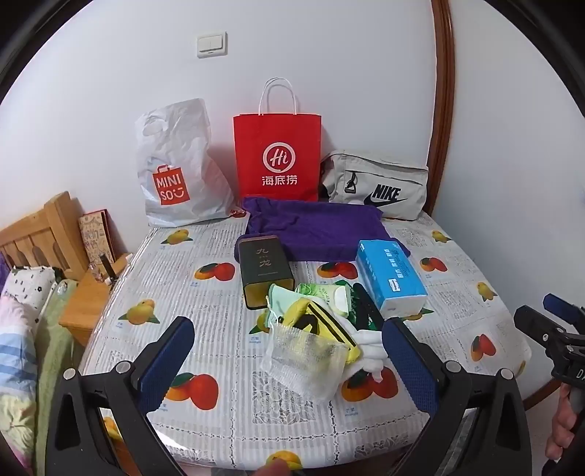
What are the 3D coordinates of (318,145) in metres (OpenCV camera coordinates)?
(0.080, -0.291, 0.552)

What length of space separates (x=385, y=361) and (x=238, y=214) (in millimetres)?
519

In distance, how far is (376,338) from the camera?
27.0 centimetres

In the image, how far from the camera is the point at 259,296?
352 millimetres

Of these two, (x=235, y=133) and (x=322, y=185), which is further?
(x=322, y=185)

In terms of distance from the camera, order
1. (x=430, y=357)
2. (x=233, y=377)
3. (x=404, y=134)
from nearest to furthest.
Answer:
1. (x=430, y=357)
2. (x=233, y=377)
3. (x=404, y=134)

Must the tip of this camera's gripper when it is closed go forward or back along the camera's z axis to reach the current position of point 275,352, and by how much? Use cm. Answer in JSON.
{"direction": "forward", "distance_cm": 15.2}

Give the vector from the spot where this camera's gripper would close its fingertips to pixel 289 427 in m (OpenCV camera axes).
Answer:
(0.001, 0.176, 0.083)

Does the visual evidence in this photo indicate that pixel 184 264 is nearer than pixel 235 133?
Yes

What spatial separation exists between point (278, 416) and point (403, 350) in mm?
224

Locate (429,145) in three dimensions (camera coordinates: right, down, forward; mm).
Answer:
(555, -431, 686)

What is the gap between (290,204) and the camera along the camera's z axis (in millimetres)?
609

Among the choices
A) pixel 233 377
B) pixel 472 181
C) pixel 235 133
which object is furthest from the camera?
pixel 472 181

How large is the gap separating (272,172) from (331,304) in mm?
412

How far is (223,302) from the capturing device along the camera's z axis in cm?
37.6

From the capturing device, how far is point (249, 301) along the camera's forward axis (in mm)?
354

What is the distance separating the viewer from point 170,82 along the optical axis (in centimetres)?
45.8

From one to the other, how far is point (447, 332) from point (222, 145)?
74.9cm

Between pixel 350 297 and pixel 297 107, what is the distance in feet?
1.888

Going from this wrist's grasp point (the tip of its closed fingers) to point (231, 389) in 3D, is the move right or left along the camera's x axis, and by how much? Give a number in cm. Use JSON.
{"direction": "left", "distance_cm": 7.5}

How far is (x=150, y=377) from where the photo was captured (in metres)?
0.060

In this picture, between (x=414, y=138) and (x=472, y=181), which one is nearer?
(x=472, y=181)

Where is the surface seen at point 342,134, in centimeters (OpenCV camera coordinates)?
(17.5, -39.0, 64.8)

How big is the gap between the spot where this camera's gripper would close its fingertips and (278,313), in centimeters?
19.6

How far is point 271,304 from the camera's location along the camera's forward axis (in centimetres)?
32.7

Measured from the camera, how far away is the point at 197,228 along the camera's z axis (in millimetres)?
564

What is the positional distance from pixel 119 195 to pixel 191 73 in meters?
0.494
